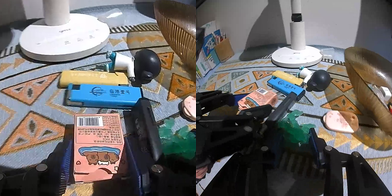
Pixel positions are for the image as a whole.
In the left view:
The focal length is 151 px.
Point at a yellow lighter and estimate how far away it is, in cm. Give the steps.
Pixel: (93, 78)
Edge pixels: (59, 79), (126, 76)
Apparent size = sqrt((126 - 59)^2 + (79 - 76)^2) = 67 px
Real size ≈ 7.8 cm
Depth = focal length * real size / apparent size = 151 * 7.8 / 67 = 17.6 cm
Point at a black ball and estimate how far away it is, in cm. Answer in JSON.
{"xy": [147, 66], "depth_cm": 16.7}
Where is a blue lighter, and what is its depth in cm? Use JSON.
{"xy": [103, 95], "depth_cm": 15.3}
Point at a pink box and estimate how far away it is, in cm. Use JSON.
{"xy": [99, 148], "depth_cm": 10.8}
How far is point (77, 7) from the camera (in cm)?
29.6
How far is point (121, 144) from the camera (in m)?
0.111
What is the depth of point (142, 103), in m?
0.136
